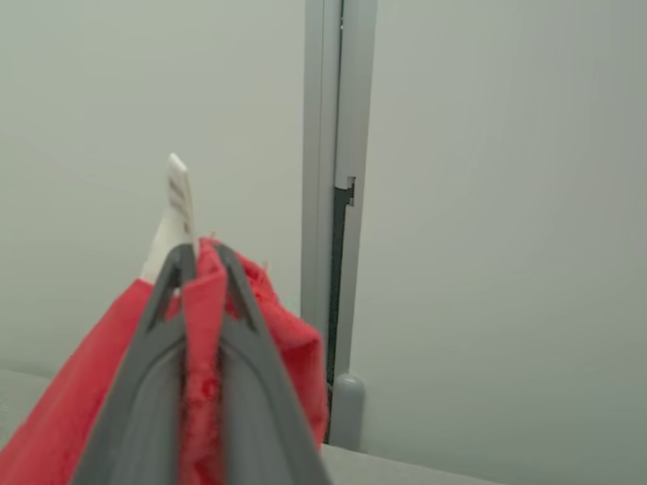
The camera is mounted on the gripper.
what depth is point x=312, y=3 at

Roughly 47.9 centimeters.

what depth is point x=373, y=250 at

Roughly 56.2 centimeters.

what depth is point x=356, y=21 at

Roughly 48.5 centimeters.

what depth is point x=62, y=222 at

Roughly 61.8 centimeters.

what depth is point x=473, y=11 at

Roughly 46.4 centimeters.

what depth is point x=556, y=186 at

Roughly 50.9 centimeters.

